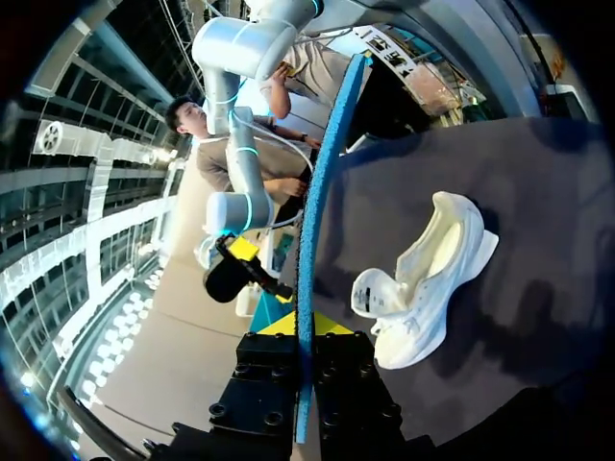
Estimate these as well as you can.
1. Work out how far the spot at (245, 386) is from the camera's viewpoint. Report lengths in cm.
5.7 centimetres
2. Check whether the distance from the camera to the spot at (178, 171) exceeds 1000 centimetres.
no
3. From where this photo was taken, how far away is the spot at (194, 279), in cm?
245.3 centimetres
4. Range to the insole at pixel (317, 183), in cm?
7.6 centimetres
